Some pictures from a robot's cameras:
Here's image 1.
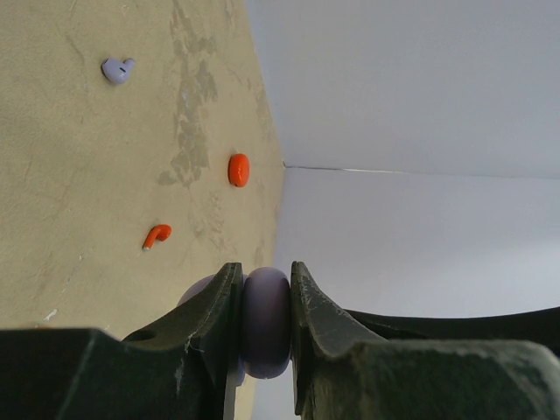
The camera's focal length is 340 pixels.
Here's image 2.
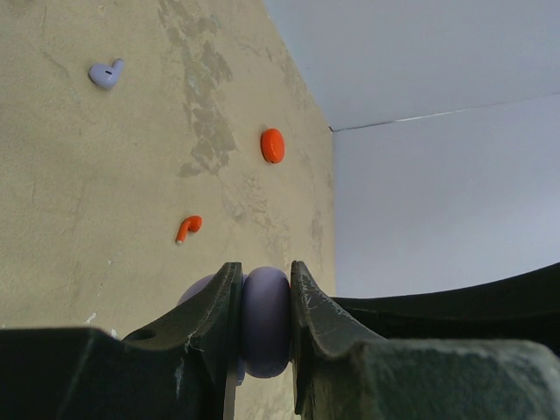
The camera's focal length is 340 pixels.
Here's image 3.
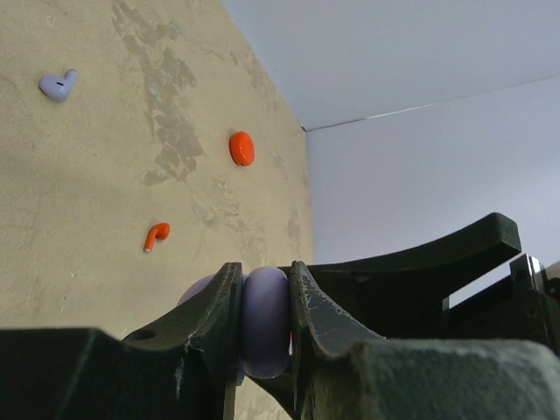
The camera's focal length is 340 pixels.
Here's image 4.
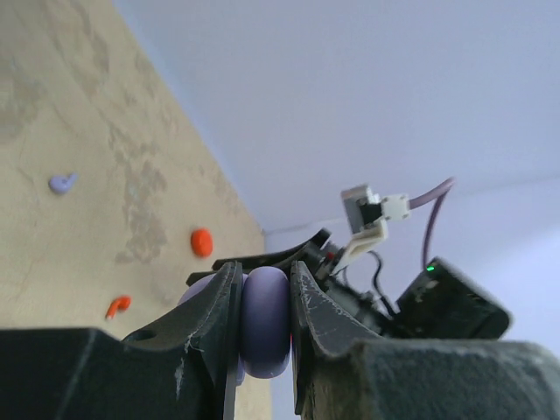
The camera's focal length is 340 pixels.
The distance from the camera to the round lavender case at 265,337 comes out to 11 cm.
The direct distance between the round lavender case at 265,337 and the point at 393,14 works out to 58 cm.
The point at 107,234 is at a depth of 36 cm.
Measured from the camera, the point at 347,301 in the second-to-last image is 18 cm away.
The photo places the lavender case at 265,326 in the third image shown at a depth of 11 cm.
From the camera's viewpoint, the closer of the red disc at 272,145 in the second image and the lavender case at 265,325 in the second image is the lavender case.
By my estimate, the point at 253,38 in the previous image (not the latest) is 61 cm from the camera.
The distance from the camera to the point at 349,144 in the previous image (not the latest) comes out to 91 cm.
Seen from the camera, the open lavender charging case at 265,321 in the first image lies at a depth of 12 cm.
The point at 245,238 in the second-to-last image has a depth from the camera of 48 cm.
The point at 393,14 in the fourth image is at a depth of 53 cm.
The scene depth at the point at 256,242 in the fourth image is 94 cm.
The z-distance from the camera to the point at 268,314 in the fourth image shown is 12 cm.
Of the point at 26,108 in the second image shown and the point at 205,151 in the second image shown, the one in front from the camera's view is the point at 26,108 in the second image shown.
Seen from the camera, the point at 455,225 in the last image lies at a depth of 94 cm.
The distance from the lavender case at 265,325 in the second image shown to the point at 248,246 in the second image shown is 30 cm.
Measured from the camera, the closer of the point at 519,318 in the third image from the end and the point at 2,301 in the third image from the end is the point at 519,318 in the third image from the end.
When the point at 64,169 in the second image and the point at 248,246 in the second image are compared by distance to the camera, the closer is the point at 64,169 in the second image.
